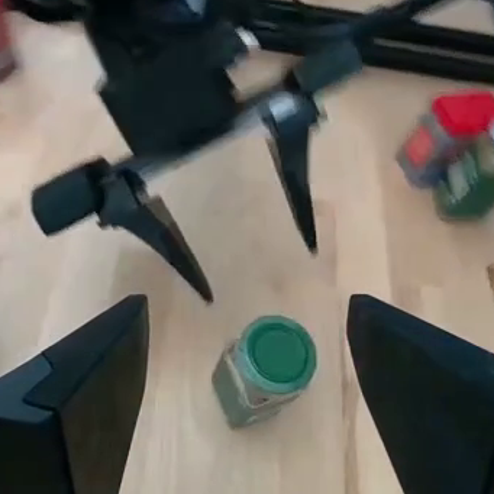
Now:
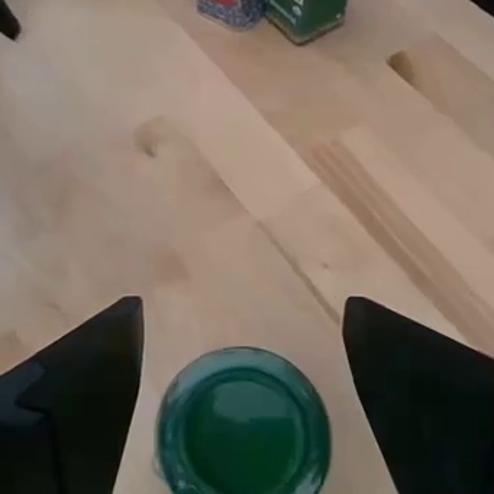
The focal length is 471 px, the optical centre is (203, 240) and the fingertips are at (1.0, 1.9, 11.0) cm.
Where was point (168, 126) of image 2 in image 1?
[328, 210]
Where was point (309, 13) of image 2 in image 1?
[458, 206]
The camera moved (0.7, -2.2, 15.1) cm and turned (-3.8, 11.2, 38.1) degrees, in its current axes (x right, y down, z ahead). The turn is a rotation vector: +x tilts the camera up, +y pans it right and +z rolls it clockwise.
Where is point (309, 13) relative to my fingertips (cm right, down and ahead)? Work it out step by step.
Match in image 1: (458, 206)
Lens distortion: small
Without the rotation = (458, 206) rotated by (3.8, -11.2, -38.1) degrees = (279, 66)
Parallax in y = 66 - 13 = 53 px
Pixels from centre = 66 - 240 = -174 px
Depth = (focal length × move down - pixels from centre × move ahead) / parallax = (471 × (-2.2) - (-174) × 15.1) / 53 = (-1036.2 - (-2627.4)) / 53 = 1591.2 / 53 = 30.0 cm
Right of the camera = (x - centre x) × depth / focal length = (309 - 203) × 30.0 / 471 = 6.8 cm
Down from the camera = (y - centre y) × depth / focal length = (13 - 240) × 30.0 / 471 = -14.5 cm
Offset = (right, down, depth) - fingertips = (6.8, -14.5, 30.0) - (1.0, 1.9, 11.0) = (5.8, -16.4, 19.0) cm
Is that point where the fingertips would close? no
